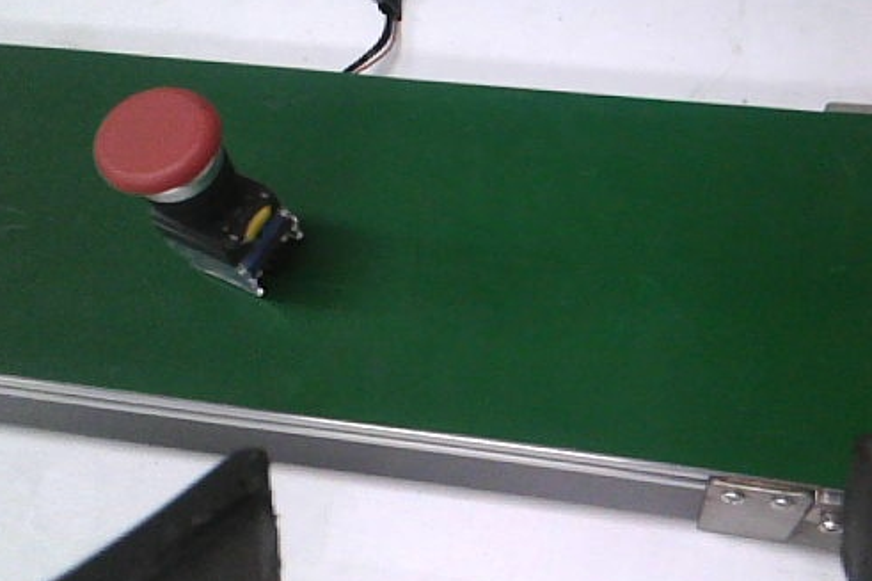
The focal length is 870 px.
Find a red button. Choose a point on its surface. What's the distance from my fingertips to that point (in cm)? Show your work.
Where the fingertips would meet: pixel (578, 511), depth ≈ 11.7 cm
Red button: pixel (160, 135), depth ≈ 25.9 cm
Forward = object depth - fingertip depth = 25.9 - 11.7 = 14.2 cm
Right of the fingertips ≈ -11.9 cm
Down from the fingertips ≈ -7.2 cm
Distance = √(forward² + right² + down²) = √(14.2² + (-11.9)² + (-7.2)²) = 19.9 cm
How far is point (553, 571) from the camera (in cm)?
33.7
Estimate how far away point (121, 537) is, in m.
0.089
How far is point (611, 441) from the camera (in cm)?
28.9
